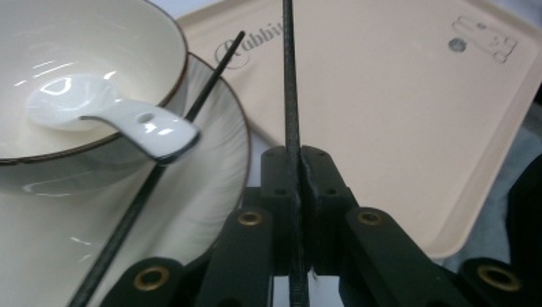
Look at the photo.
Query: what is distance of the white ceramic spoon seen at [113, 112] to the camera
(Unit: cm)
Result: 10.7 centimetres or so.
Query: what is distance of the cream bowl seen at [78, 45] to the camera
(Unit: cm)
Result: 16.1 centimetres or so.
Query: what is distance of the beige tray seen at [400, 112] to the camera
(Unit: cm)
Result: 25.2 centimetres or so.
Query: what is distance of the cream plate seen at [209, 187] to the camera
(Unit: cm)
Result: 17.0 centimetres or so.
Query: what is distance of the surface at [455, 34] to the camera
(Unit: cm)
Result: 34.2 centimetres or so.
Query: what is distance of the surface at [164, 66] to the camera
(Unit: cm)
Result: 15.2 centimetres or so.
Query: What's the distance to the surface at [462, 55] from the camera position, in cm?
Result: That's 32.1 centimetres.
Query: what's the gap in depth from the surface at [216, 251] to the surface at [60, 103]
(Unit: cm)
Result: The surface at [60, 103] is 9.7 centimetres farther back.
